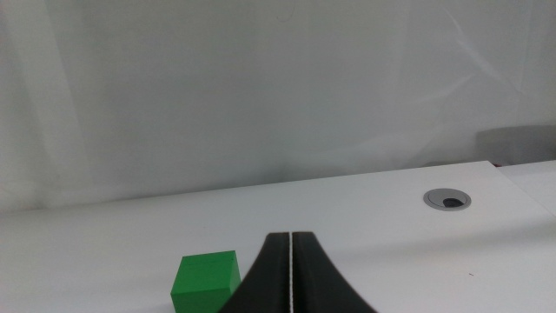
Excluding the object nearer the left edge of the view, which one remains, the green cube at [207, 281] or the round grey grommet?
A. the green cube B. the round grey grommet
B
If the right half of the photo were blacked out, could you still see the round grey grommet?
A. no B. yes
A
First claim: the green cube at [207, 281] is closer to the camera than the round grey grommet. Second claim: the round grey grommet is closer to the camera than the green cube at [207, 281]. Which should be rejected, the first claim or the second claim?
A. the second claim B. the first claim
A
